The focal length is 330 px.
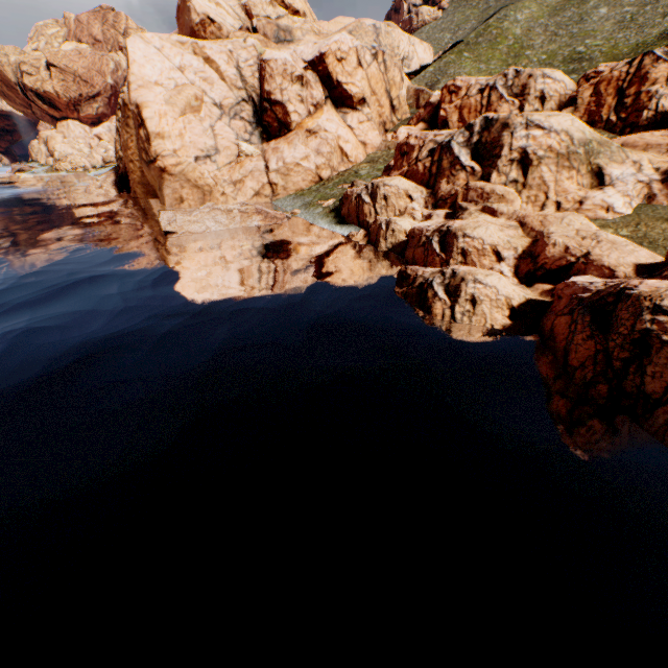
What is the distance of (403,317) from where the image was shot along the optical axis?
57.8ft

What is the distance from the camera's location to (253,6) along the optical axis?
61.7m

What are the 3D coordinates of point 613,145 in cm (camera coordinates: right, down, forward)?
(2023, -1365, 2420)

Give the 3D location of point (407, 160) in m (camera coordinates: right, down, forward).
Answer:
(7.29, -17.22, 33.09)

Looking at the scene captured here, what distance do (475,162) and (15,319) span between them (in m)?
32.6

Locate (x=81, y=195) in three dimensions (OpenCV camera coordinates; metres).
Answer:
(-39.74, -21.80, 52.66)

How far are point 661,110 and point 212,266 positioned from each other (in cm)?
4524

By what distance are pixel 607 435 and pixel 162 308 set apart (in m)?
20.7

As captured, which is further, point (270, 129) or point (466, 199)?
point (270, 129)

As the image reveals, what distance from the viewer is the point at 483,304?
16.8m

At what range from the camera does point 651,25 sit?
5812 cm

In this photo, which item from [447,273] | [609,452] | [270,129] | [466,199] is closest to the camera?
[609,452]

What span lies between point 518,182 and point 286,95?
3973 centimetres

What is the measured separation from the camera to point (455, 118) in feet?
160

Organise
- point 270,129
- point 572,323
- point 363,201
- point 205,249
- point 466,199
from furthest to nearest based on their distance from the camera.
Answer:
point 270,129, point 363,201, point 205,249, point 466,199, point 572,323

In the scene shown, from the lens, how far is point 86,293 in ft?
67.9

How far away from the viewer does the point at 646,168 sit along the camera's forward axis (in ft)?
77.0

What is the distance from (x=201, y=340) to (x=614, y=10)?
4021 inches

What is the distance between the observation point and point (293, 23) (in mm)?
58406

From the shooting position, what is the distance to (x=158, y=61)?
145ft

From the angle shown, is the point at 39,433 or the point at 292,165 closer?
the point at 39,433

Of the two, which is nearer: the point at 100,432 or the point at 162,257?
the point at 100,432

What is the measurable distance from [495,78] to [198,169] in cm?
4226
